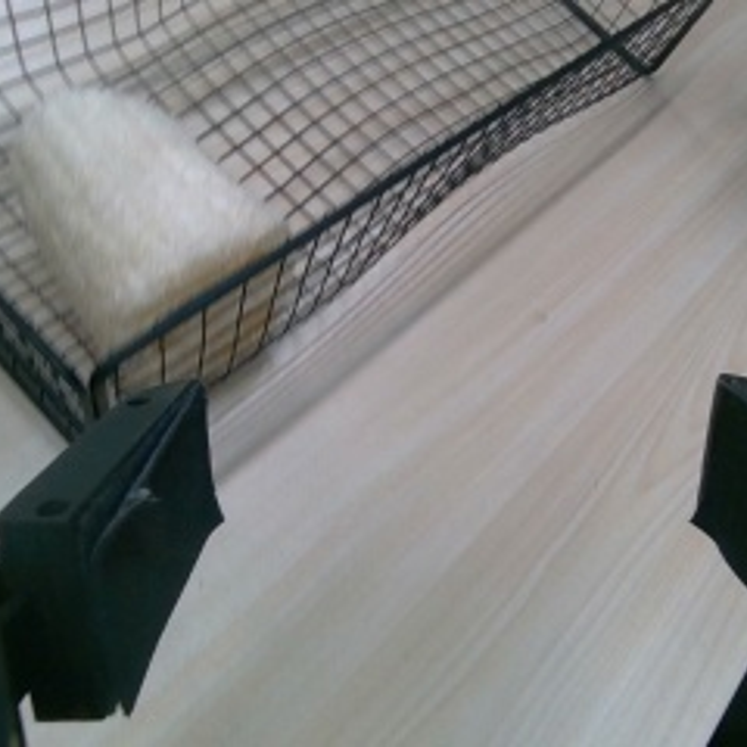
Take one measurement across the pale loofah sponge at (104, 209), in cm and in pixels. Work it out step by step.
Actual size ~ 5.3 cm
Endpoints: (42, 249), (197, 151)
Size in pixels = sqrt((197 - 42)**2 + (249 - 151)**2) = 183 px
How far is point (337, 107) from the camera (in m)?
0.306
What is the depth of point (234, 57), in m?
0.299
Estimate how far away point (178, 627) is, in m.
0.201
